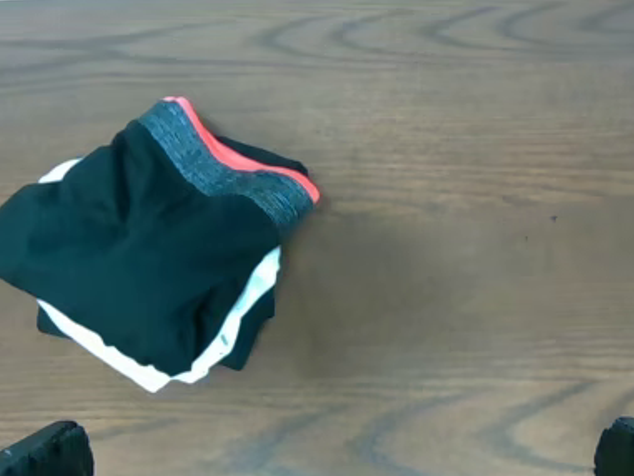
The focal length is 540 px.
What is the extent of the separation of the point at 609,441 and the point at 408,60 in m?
0.596

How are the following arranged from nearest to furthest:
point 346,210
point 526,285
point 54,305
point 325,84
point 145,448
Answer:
point 54,305 → point 145,448 → point 526,285 → point 346,210 → point 325,84

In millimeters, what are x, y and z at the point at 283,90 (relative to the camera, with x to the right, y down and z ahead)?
(-36, -165, 617)

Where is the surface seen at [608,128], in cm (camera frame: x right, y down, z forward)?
(31.9, -11.9, 57.6)

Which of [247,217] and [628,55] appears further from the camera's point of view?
[628,55]

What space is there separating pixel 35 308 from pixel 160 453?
18.1 cm

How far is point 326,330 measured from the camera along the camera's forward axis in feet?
1.591

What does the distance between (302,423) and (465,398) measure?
14.0cm

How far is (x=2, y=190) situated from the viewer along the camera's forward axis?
0.568 m

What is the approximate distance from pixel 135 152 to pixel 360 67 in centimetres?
30.8

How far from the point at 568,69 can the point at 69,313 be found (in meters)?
0.577

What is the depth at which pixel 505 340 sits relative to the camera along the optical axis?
474 millimetres

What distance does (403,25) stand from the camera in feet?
2.159

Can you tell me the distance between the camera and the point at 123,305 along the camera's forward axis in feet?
1.177

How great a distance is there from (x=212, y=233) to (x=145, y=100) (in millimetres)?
299

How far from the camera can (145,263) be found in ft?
1.206

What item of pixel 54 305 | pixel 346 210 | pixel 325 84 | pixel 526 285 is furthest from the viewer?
pixel 325 84

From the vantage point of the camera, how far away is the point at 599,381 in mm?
452

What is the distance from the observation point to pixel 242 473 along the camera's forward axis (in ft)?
1.422

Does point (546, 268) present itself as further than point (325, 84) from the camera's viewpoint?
No

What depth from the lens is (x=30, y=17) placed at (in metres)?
0.686

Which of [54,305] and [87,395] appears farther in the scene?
[87,395]

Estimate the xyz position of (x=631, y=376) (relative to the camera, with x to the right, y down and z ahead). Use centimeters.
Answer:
(27.6, 12.2, 45.3)
